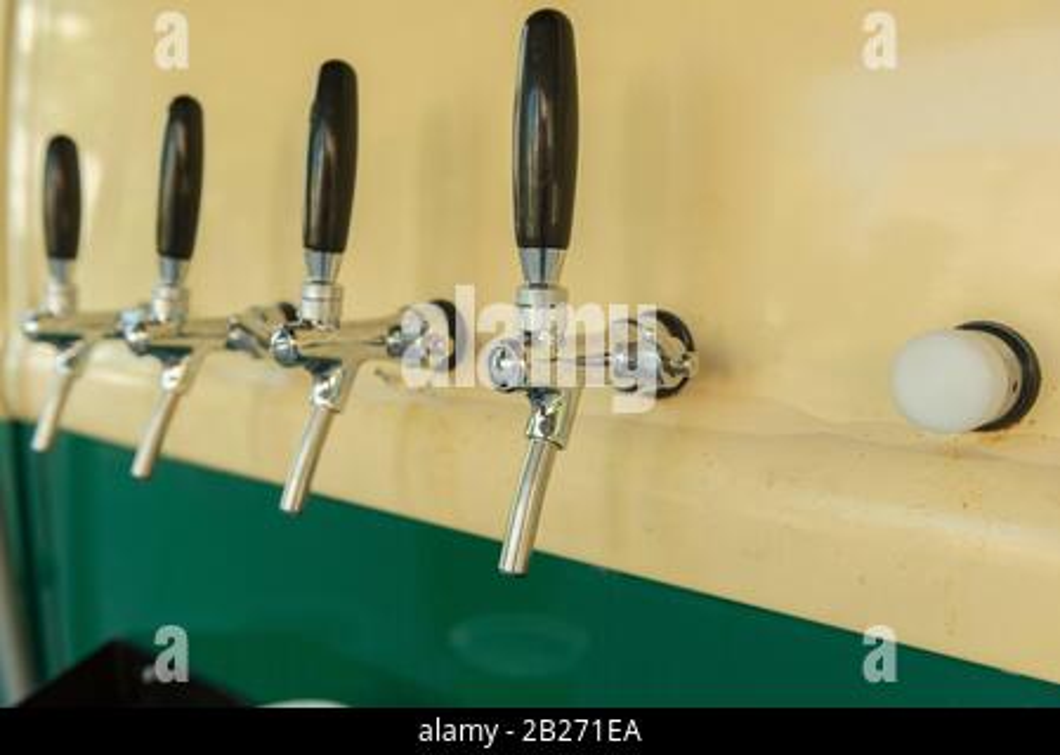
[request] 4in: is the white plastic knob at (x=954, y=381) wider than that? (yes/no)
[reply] no
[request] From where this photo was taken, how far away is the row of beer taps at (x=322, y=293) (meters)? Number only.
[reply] 0.717
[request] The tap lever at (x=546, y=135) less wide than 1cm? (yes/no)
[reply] no
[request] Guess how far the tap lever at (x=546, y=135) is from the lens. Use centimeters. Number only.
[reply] 62.4
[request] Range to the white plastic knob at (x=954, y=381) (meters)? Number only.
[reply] 0.572
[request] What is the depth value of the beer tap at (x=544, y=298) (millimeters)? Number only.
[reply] 645
